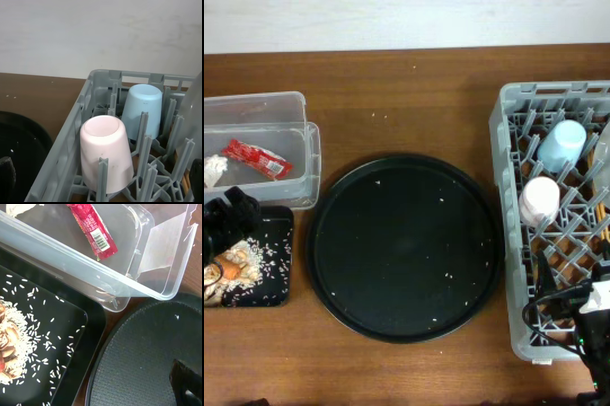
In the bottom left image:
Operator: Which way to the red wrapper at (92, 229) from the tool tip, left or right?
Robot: Right.
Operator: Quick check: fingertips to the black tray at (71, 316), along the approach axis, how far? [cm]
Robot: About 16.0 cm.
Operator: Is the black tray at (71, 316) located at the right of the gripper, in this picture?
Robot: No.
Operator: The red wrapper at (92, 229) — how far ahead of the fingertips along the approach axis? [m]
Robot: About 0.218 m.
